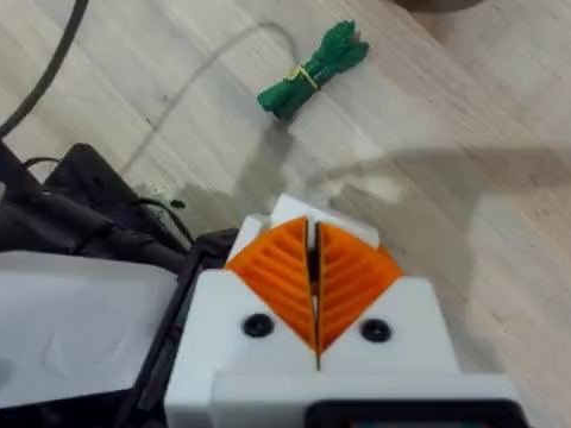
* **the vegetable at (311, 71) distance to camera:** 0.351 meters
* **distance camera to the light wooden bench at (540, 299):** 0.343 meters
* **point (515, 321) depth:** 0.350 meters
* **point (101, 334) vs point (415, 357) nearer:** point (415, 357)
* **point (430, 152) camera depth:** 0.352 meters
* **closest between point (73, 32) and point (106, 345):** point (106, 345)
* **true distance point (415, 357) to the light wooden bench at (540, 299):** 0.293 meters
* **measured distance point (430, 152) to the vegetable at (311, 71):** 0.118 meters
